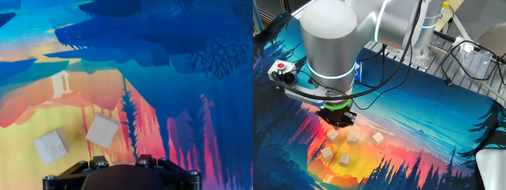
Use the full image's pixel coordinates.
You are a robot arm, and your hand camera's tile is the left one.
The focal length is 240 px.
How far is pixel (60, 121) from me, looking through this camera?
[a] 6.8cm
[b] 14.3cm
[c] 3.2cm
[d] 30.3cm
d
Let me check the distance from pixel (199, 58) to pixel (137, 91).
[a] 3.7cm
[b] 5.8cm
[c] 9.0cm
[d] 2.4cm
c
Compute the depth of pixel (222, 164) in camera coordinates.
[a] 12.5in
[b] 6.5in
a
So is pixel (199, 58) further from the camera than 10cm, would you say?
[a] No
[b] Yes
b
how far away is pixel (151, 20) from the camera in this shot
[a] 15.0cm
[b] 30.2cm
b
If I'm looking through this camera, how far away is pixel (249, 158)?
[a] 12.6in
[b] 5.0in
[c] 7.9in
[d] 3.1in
a
